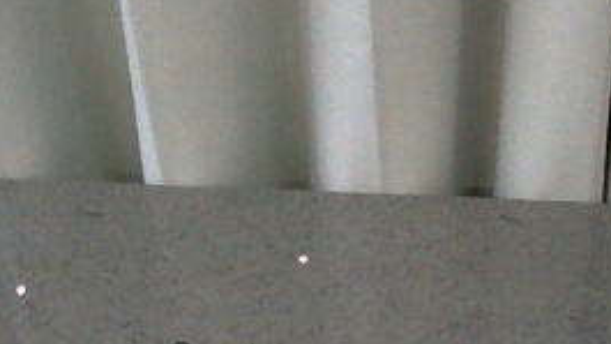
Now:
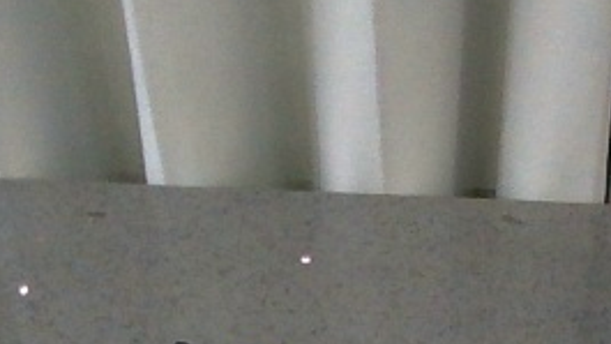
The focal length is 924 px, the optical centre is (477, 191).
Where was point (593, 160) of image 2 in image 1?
[591, 158]
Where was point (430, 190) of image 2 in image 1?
[427, 189]
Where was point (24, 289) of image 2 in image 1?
[21, 289]
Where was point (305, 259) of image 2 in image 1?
[302, 258]
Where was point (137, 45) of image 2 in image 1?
[134, 44]
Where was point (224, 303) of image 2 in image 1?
[222, 303]
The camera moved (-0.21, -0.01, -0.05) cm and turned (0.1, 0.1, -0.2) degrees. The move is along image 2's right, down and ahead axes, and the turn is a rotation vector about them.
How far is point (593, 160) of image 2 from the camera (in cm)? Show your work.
Match in image 1: (591, 158)
Lens distortion: small
With the camera's turn undone = (591, 158) rotated by (-0.1, -0.1, 0.2) degrees = (589, 160)
Shift in x = 589 - 593 = -4 px, too small to triangulate
Depth ~ 65.5 cm
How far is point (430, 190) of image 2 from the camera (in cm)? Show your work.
Match in image 1: (427, 189)
Lens distortion: small
With the camera's turn undone = (427, 189) rotated by (-0.1, -0.1, 0.2) degrees = (425, 190)
Shift in x = 425 - 430 = -5 px, too small to triangulate
Depth ~ 67.2 cm
